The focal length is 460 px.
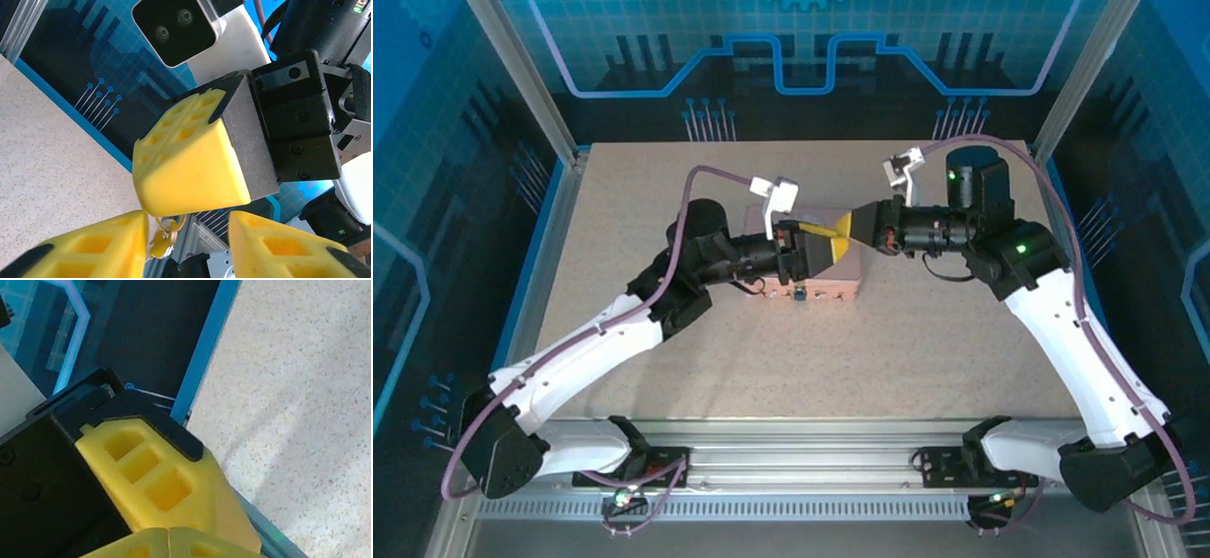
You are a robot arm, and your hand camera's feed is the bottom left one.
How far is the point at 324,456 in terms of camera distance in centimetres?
54.2

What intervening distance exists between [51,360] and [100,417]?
2.103ft

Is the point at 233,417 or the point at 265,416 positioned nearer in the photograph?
the point at 265,416

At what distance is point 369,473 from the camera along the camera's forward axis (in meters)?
0.49

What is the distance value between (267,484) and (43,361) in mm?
402

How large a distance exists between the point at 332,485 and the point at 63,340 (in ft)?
1.53

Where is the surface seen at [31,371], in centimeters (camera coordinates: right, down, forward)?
(-25.1, -7.9, 73.5)

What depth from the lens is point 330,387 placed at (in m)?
0.55

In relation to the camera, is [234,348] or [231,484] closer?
[231,484]

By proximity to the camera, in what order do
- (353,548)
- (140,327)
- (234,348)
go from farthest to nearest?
(140,327), (234,348), (353,548)

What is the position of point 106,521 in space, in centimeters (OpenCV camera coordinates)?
(-2.8, 3.6, 16.7)

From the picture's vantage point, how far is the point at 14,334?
70.3 cm

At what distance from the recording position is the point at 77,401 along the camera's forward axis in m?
0.15

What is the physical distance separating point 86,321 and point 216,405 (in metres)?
0.25

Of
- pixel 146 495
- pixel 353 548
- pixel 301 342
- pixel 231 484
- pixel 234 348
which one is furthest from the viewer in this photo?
pixel 234 348

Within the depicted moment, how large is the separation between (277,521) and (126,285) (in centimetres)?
44.0

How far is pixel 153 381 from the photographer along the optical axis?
839mm

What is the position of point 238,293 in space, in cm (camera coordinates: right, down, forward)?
(8.7, -20.7, 74.8)

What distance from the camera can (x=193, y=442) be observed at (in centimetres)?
12.6

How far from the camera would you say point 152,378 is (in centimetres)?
83.5

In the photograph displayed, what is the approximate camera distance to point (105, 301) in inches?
29.34

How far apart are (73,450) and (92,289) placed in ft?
2.06

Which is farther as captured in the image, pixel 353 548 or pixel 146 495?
pixel 353 548
